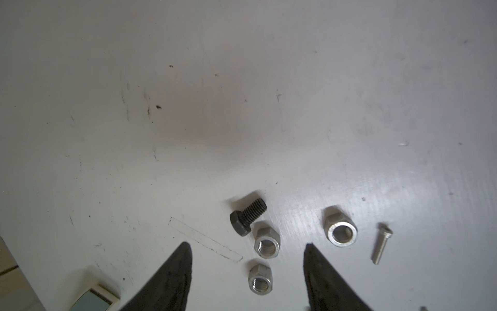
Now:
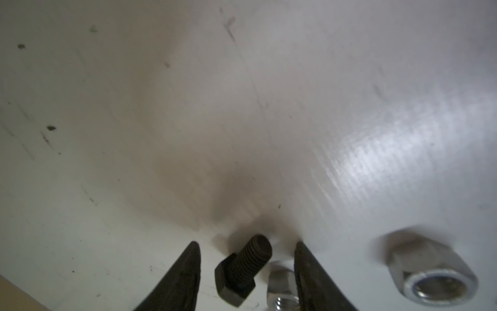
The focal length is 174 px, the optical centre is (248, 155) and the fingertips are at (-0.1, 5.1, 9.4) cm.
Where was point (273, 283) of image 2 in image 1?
[260, 233]
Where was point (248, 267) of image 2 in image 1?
[253, 212]
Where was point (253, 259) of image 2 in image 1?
[257, 207]
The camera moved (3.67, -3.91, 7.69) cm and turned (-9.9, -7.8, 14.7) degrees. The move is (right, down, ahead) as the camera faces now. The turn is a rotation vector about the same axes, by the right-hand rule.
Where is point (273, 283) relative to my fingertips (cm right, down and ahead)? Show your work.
Same point in image 1: (260, 233)
Lens distortion: small
Without the rotation = (260, 233) rotated by (9.9, 7.8, -14.7) degrees = (298, 193)
Parallax in y = 193 − 283 = -90 px
Pixels from centre = 193 − 155 = 38 px
Depth = (focal length × move down − pixels from centre × move ahead) / parallax = (174 × (-3.91) − 38 × 7.69) / (-90) = (-680.34 − 292.22) / (-90) = -972.56 / (-90) = 10.8 cm
Right of the camera ≈ 1.6 cm
Down from the camera ≈ 7.5 cm
Offset = (right, down, depth) − fingertips = (1.6, 7.5, 10.8) − (-0.1, 5.1, 9.4) = (1.7, 2.4, 1.4) cm
Would closing now pinch that exact spot? no
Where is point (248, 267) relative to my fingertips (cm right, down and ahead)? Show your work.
Same point in image 1: (253, 212)
Lens distortion: small
Without the rotation = (253, 212) rotated by (9.9, 7.8, -14.7) degrees = (286, 175)
Parallax in y = 175 − 267 = -92 px
Pixels from centre = 175 − 155 = 20 px
Depth = (focal length × move down − pixels from centre × move ahead) / parallax = (174 × (-3.91) − 20 × 7.69) / (-92) = (-680.34 − 153.8) / (-92) = -834.14 / (-92) = 9.1 cm
Right of the camera ≈ 0.0 cm
Down from the camera ≈ 5.5 cm
Offset = (right, down, depth) − fingertips = (0.0, 5.5, 9.1) − (-0.1, 5.1, 9.4) = (0.1, 0.4, -0.3) cm
Would closing now pinch that exact spot? yes
